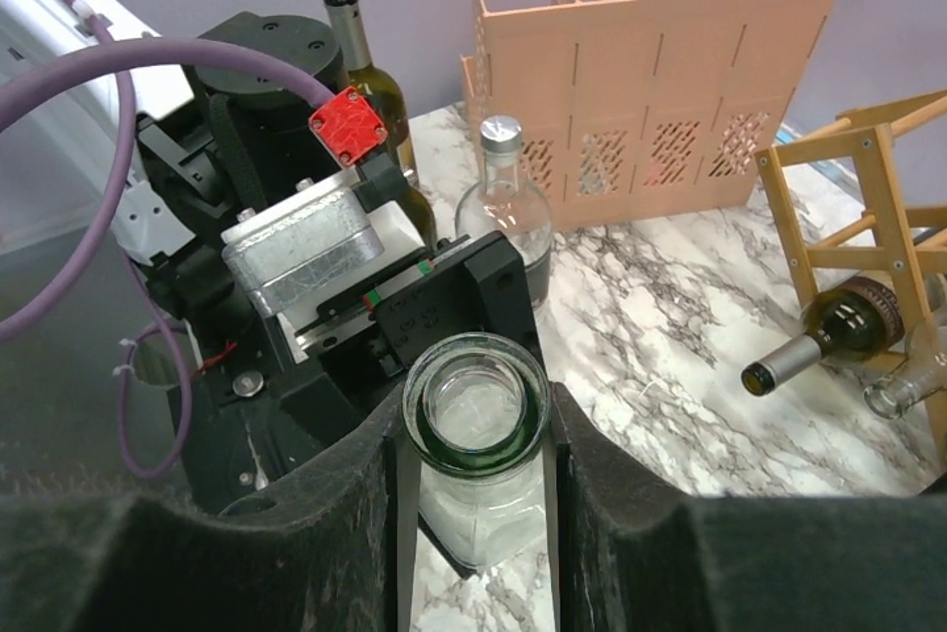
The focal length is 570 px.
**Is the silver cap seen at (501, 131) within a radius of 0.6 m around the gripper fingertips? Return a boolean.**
True

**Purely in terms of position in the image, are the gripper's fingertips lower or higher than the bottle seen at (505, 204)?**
Lower

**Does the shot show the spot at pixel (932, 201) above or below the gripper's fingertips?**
Above

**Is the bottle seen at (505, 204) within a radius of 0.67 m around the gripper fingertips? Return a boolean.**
True

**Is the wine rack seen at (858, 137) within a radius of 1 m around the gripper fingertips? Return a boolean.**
True

